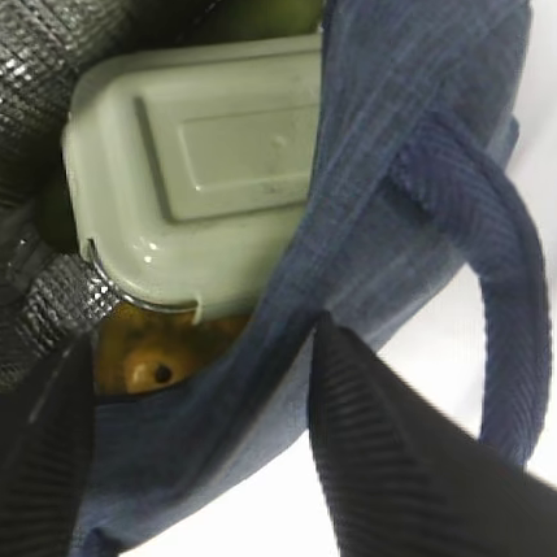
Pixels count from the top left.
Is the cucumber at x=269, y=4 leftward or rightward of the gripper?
right
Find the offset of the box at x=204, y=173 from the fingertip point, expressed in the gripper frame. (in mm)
3 right / 2 up / 107 forward
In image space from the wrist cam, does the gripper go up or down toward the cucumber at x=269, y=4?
up
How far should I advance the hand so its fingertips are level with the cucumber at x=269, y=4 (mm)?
182
